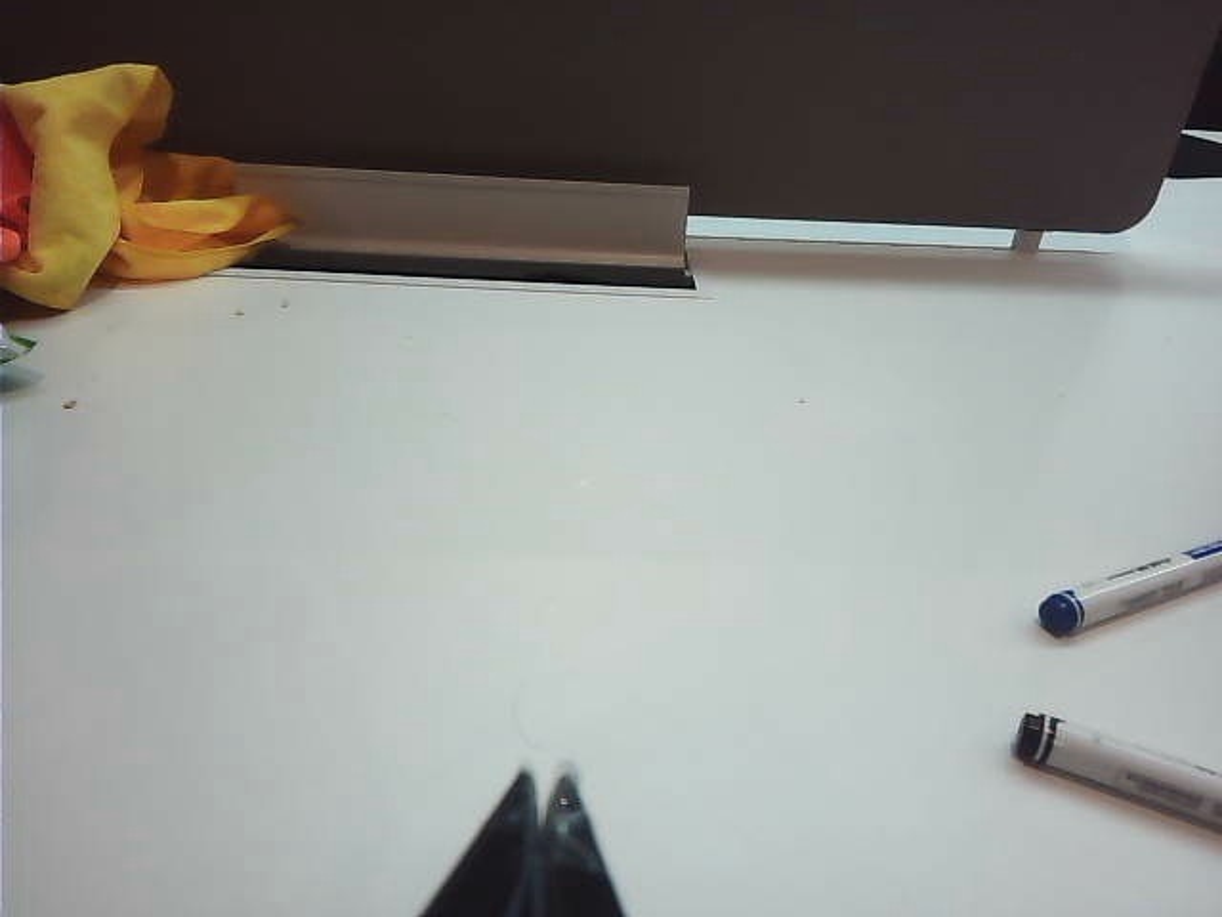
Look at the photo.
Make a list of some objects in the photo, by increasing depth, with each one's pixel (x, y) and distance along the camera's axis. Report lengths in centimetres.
1. black marker: [1167, 784], 27.1 cm
2. blue marker: [1068, 612], 33.9 cm
3. yellow cloth: [104, 203], 58.5 cm

